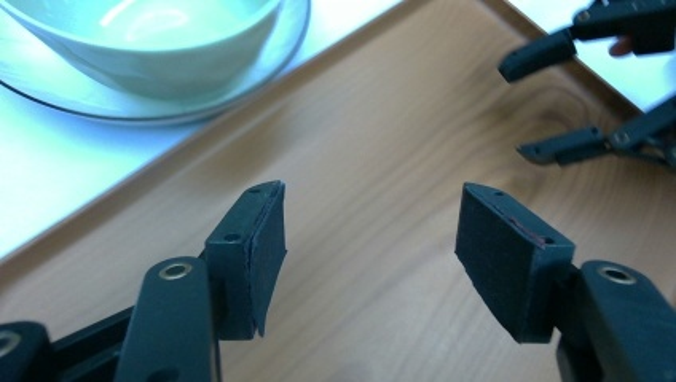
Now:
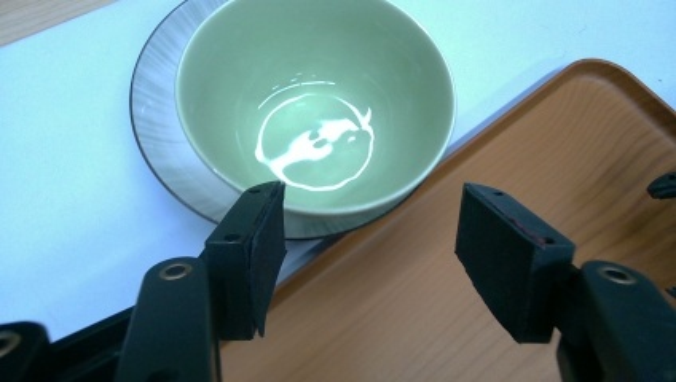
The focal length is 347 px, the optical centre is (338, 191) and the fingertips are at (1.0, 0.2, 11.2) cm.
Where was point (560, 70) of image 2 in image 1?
out of view
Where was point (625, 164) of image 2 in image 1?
[491, 65]
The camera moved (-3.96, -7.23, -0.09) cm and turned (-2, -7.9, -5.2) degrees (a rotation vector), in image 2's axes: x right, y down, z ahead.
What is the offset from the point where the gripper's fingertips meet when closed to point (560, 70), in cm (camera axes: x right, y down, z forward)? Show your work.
Same point in image 1: out of view, so can't triangulate
Depth ~ 24.2 cm
Right of the camera ~ 15.7 cm
Down from the camera ~ -8.5 cm
Offset = (right, down, depth) - fingertips = (15.7, -8.5, 24.2) - (1.0, 0.2, 11.2) = (14.7, -8.7, 13.0) cm
Between the fingers? no
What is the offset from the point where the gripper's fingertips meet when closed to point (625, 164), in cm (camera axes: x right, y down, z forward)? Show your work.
Same point in image 1: (491, 65)
Lens distortion: small
Without the rotation = (491, 65) rotated by (2, 7.9, 5.2) degrees = (568, 59)
Parallax in y = 59 - 164 = -105 px
Pixels from centre = 59 - 191 = -132 px
Depth = (focal length * move down - pixels from centre * move ahead) / parallax = (347 * (-7.23) - (-132) * (-0.09)) / (-105) = (-2508.81 - 11.88) / (-105) = -2520.69 / (-105) = 24.0 cm
Right of the camera ~ 20.1 cm
Down from the camera ~ -1.9 cm
Offset = (right, down, depth) - fingertips = (20.1, -1.9, 24.0) - (1.0, 0.2, 11.2) = (19.1, -2.1, 12.8) cm
Between the fingers? no
